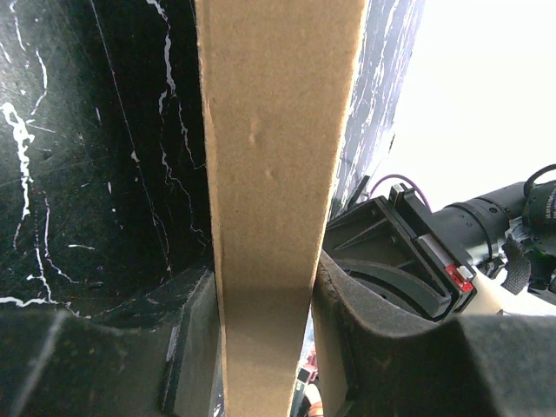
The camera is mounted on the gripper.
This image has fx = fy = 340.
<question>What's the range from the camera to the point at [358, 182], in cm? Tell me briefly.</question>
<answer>About 56.3 cm.</answer>
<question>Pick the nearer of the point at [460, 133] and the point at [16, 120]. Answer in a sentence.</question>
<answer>The point at [16, 120] is nearer.</answer>
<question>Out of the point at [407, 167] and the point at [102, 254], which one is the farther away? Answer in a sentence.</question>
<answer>The point at [407, 167] is more distant.</answer>
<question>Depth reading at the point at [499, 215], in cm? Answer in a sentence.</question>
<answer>The camera is 25.5 cm from the point at [499, 215].</answer>
